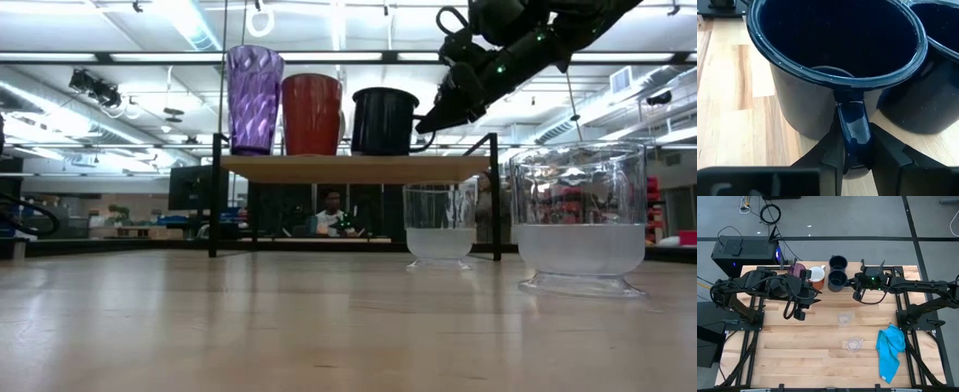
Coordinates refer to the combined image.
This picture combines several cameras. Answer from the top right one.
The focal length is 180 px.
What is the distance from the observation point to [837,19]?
152 mm

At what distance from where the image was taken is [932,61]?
4.52 inches

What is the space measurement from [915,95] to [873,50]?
0.054m

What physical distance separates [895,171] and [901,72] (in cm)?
5.1

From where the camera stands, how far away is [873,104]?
10.7cm

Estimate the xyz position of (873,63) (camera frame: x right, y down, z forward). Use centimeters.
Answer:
(4.2, -3.2, 15.8)

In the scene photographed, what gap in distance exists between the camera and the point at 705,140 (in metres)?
0.295

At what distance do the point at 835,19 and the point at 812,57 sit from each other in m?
0.041

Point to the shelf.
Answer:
(941, 147)

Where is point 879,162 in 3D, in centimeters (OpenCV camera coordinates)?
(2.5, 3.1, 8.4)

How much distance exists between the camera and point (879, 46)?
5.79 inches

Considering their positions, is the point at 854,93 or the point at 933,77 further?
the point at 933,77

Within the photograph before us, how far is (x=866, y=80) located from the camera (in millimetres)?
86

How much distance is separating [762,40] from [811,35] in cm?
7.1

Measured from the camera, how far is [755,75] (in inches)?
15.53

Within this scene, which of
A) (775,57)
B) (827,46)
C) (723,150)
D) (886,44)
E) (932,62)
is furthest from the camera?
(723,150)

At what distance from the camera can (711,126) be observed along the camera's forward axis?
0.310m

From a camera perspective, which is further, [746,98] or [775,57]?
[746,98]
